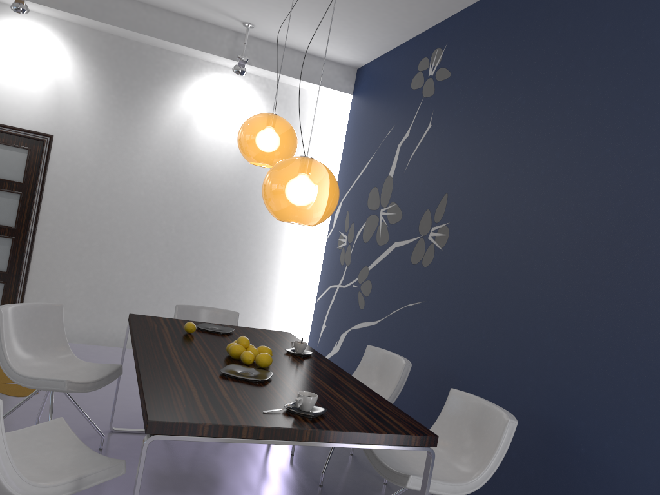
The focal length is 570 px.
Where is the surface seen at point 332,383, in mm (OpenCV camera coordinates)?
(11, 676, 2833)

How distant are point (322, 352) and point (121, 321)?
216 centimetres

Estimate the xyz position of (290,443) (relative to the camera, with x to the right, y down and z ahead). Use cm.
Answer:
(-14, 70, 205)

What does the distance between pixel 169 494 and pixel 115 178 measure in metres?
3.80

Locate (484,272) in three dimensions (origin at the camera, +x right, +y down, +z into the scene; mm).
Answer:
(1011, 163, 3743)

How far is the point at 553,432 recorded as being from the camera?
9.80 ft

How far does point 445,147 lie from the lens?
446 cm

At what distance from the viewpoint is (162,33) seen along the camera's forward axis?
18.8ft

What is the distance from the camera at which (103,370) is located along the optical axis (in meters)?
3.39

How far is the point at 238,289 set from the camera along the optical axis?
6.49 meters

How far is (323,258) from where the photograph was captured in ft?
21.4

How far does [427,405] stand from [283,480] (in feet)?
3.92

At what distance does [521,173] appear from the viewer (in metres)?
3.57

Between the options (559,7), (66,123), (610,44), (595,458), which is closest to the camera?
(595,458)

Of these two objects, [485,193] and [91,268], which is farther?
[91,268]

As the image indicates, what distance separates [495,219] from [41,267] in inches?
177

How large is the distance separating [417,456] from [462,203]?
6.16 feet

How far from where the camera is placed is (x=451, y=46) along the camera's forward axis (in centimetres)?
463

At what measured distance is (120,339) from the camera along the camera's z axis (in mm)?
6073

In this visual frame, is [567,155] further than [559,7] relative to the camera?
No

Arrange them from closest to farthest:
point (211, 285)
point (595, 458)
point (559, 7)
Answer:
point (595, 458)
point (559, 7)
point (211, 285)

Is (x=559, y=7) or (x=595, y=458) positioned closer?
(x=595, y=458)

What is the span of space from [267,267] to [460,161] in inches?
120
